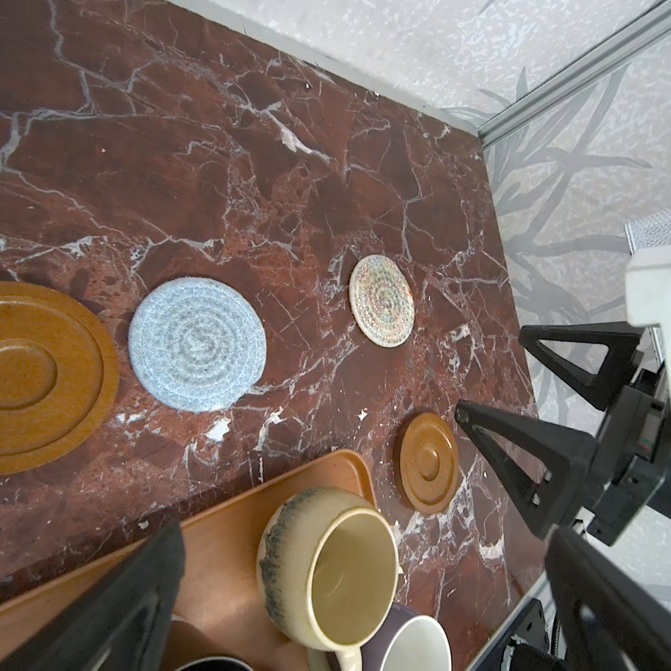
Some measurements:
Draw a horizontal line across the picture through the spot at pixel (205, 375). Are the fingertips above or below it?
below
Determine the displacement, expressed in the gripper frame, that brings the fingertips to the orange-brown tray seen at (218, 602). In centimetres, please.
left 11.0 cm, then down 21.4 cm, then forward 11.2 cm
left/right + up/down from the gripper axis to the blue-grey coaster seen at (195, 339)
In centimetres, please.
left 13.4 cm, then down 5.4 cm
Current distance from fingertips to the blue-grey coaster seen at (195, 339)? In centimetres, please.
~25.8 cm
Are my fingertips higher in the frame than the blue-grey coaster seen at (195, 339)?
no
